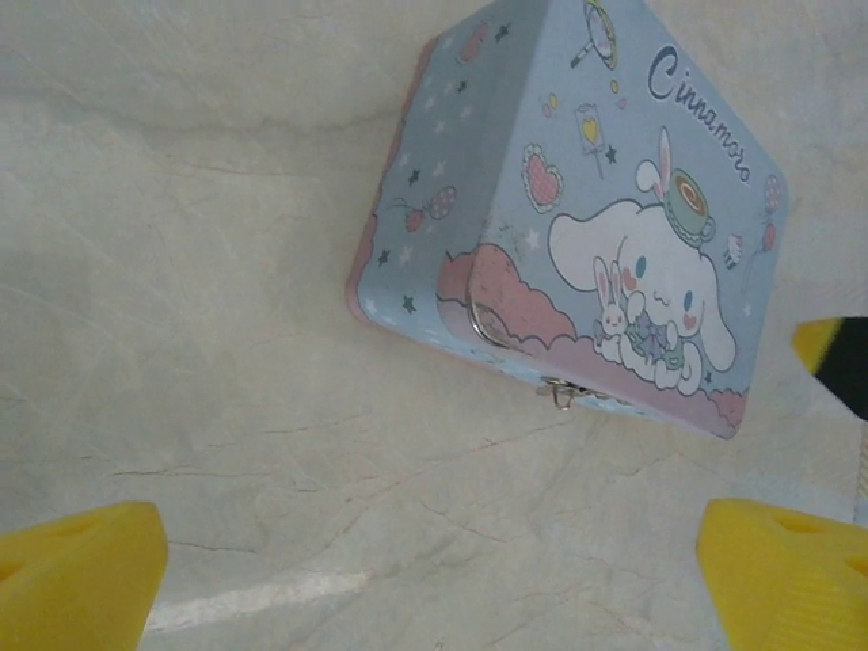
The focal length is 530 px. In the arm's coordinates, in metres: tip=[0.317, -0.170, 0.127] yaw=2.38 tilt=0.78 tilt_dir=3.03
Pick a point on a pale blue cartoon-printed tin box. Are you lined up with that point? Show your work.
Pale blue cartoon-printed tin box: pixel (577, 217)
Spot straight below the gripper: (229, 429)
Error right in the image ≈ 0.080 m
Error up in the image ≈ 0.068 m
Image right, in the arm's axes = (cos(yaw), sin(yaw)) = (cos(2.38), sin(2.38)) = (-0.724, 0.690)
Image up, in the arm's axes = (-sin(yaw), cos(yaw)) = (-0.690, -0.724)
Move = error right * image right + error up * image up = 0.080 * (-0.724, 0.690) + 0.068 * (-0.690, -0.724) = (-0.105, 0.006) m
New position = tip + move = (0.317, -0.170) + (-0.105, 0.006) = (0.212, -0.164) m
Length of the move = sqrt((-0.105)^2 + 0.006^2) = 0.105 m
Lined up (within 0.02 m)? 0.105 >= 0.02, so no
